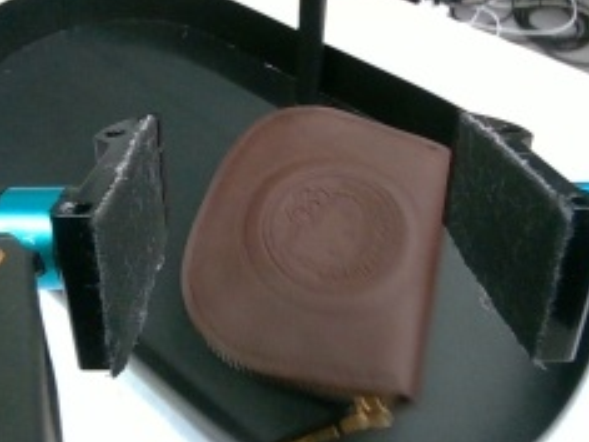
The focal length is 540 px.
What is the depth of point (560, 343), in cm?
8.5
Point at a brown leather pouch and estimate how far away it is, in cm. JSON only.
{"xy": [313, 240], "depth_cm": 17.6}
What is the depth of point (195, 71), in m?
0.273
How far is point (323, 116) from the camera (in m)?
0.209
